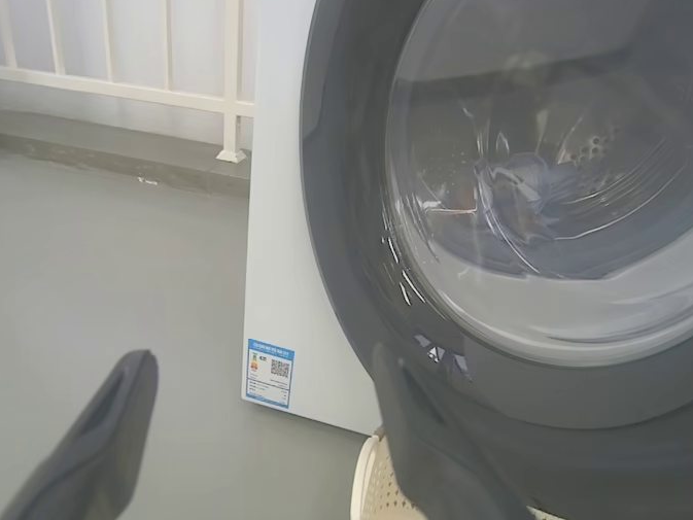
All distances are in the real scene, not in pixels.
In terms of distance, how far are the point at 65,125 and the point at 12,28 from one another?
31.4 cm

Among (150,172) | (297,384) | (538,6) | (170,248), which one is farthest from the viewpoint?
(150,172)

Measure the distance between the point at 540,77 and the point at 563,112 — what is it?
4.3 cm

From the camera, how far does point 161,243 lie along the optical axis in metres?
1.177

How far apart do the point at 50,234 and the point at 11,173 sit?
1.569 feet

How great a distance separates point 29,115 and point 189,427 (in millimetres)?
1494

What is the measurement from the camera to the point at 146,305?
94.3 centimetres

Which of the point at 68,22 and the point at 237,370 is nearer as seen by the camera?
the point at 237,370

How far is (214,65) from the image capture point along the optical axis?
1.421m

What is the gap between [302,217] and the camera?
57.6cm

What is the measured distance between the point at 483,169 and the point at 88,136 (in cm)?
140.5

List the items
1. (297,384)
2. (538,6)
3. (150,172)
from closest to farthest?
(538,6) < (297,384) < (150,172)

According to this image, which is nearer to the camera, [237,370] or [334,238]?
[334,238]

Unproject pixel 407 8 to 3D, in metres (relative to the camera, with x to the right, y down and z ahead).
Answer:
(0.053, -0.224, 0.473)

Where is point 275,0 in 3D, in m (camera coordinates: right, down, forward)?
(-0.068, -0.246, 0.489)

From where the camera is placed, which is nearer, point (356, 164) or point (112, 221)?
point (356, 164)

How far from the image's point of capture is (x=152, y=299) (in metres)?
0.965

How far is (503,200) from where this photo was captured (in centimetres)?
58.2

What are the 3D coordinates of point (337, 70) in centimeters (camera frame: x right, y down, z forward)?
(-0.9, -17.2, 47.4)

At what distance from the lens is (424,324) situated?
56.3 cm

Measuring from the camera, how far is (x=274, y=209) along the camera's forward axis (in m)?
0.581

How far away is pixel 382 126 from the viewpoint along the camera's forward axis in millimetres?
525

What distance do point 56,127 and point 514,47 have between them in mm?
1563
